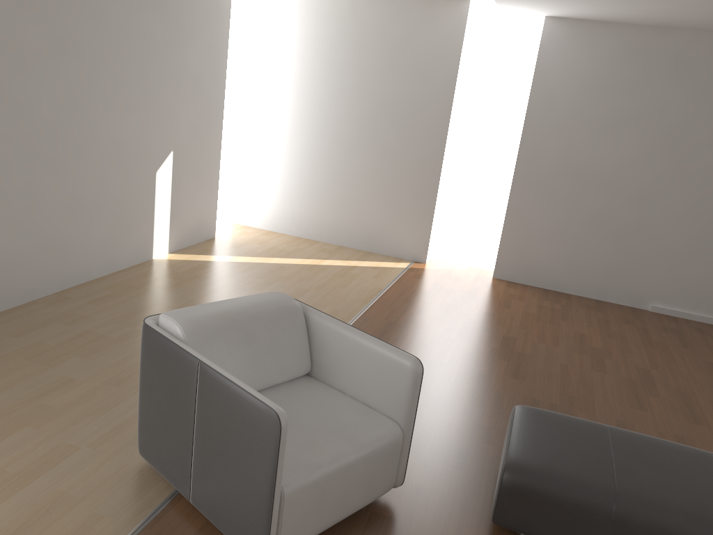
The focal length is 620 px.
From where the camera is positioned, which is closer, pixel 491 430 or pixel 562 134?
pixel 491 430

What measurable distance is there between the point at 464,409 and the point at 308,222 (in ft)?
12.2

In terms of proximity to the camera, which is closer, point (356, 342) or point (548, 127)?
point (356, 342)

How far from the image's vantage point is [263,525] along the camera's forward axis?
2065 mm

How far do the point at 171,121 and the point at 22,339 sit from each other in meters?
2.37

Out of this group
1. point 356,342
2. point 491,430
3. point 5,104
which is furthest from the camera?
point 5,104

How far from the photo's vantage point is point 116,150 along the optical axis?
4.69m

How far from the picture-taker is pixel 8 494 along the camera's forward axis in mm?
2374

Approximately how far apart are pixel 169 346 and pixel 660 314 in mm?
4999

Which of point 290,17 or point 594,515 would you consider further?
point 290,17

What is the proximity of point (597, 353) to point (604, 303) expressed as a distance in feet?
4.78

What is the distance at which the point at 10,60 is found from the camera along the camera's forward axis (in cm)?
364

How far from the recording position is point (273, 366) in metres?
2.68

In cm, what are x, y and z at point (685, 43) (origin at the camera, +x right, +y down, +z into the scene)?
(284, -193, 533)

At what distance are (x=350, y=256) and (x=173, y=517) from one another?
4213mm

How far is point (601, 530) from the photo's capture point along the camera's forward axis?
2.32 meters

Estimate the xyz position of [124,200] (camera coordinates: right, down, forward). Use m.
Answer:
(-1.84, -0.53, 4.91)

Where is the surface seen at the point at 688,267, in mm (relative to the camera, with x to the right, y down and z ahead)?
(3073, 3, 5719)

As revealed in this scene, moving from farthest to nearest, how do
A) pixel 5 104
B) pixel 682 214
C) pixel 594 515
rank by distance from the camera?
pixel 682 214 > pixel 5 104 > pixel 594 515

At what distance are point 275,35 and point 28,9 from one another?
122 inches

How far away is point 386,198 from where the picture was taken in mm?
6464

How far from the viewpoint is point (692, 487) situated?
2.41 meters

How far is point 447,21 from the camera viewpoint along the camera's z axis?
19.3ft
